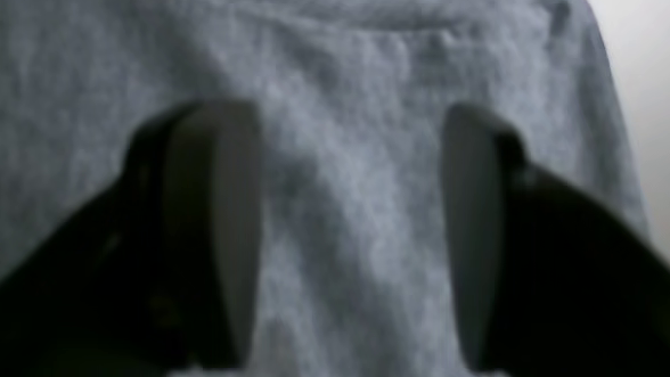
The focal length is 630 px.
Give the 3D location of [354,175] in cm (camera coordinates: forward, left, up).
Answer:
(17.6, -0.6, 0.3)

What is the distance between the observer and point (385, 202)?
178 mm

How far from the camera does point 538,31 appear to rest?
0.660 feet

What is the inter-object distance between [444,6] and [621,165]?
0.081 m

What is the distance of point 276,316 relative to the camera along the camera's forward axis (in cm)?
16.6

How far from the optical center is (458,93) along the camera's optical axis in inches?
7.46

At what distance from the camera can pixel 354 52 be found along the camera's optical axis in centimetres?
18.0

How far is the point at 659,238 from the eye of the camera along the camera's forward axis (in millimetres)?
210

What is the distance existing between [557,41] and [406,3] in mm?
55

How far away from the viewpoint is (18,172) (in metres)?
0.148

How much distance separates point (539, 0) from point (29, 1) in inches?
5.89

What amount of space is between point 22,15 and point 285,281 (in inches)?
3.63

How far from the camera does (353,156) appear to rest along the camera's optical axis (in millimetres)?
176

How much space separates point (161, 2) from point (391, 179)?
7.8cm

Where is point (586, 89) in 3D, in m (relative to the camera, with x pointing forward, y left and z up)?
(0.206, -0.083, 0.033)

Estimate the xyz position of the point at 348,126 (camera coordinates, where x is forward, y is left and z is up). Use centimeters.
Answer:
(17.7, -0.4, 1.7)

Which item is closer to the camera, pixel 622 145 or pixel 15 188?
pixel 15 188

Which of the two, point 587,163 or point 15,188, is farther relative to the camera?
point 587,163

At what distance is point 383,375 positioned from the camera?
0.570 ft

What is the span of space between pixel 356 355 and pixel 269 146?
6.2 cm
